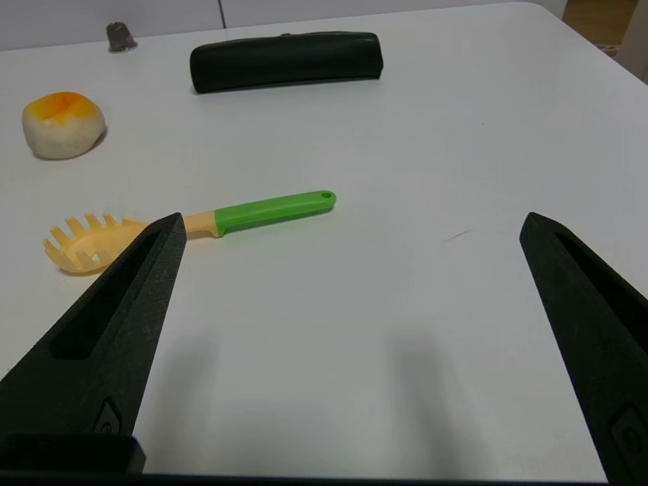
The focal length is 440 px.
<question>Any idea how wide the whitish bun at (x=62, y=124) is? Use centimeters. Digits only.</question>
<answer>6.6</answer>
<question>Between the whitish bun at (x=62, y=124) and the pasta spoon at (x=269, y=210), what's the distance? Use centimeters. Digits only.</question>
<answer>21.3</answer>
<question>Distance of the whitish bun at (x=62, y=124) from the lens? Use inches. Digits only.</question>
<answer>14.6</answer>
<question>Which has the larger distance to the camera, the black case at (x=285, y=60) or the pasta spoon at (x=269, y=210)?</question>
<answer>black case</answer>
